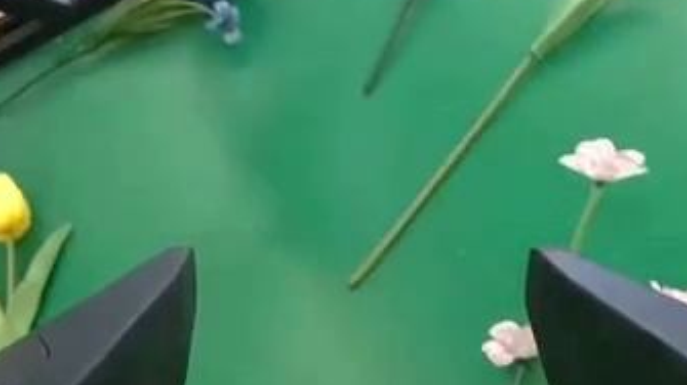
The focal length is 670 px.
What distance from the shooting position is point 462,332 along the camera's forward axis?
1.038 ft

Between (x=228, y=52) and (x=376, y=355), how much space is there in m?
0.299

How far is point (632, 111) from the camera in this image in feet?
1.189

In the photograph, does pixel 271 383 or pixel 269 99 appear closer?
pixel 271 383

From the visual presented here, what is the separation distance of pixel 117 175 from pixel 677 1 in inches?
15.13

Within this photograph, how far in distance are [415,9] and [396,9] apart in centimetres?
1.5

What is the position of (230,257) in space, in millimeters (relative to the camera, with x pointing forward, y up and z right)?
(393, -38, -67)

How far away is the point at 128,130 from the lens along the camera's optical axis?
50.6 cm

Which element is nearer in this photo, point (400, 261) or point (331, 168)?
point (400, 261)

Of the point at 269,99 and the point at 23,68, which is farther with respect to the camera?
the point at 23,68

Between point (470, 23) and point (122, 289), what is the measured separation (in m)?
0.403

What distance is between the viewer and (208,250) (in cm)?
40.1

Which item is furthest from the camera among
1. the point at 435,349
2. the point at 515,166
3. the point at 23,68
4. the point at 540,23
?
the point at 23,68

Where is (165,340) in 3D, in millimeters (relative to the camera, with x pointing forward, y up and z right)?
(87, -19, -23)

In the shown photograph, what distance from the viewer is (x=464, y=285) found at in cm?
33.1

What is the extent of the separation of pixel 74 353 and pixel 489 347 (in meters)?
0.258

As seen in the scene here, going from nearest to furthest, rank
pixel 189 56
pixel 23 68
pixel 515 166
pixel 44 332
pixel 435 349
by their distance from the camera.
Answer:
pixel 44 332 < pixel 435 349 < pixel 515 166 < pixel 189 56 < pixel 23 68

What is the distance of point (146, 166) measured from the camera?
47.1 cm

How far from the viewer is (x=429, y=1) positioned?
0.482 metres

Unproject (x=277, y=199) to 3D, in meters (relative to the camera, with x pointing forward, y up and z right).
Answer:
(0.409, -0.004, -0.041)

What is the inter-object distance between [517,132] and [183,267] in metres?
0.312

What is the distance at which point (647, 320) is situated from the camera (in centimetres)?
8.1

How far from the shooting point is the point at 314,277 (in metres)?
0.363
